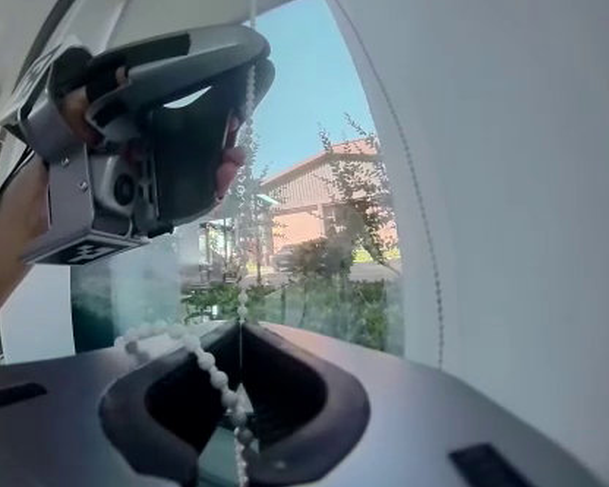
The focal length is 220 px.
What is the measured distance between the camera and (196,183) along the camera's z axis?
0.426 ft

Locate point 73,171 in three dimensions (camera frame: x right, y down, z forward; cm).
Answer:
(-11.8, -3.4, 7.2)

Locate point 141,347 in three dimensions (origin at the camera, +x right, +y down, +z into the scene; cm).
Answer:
(-5.7, 4.1, 6.5)

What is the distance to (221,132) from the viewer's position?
0.12 m

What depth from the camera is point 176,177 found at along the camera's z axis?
0.13 m

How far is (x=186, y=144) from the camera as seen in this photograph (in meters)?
0.12

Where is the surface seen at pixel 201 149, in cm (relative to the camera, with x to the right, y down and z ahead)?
(-6.5, -6.0, 12.3)

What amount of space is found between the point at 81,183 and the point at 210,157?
7.9 cm

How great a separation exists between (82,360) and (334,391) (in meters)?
0.08

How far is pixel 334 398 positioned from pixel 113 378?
64 mm

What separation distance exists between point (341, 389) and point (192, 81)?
0.15m

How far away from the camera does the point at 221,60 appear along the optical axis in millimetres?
84

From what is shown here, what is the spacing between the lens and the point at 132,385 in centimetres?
4.8

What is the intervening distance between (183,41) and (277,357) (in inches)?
6.08

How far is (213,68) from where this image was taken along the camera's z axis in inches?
3.35

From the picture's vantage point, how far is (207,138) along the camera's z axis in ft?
0.40

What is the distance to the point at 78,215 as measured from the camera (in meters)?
0.08
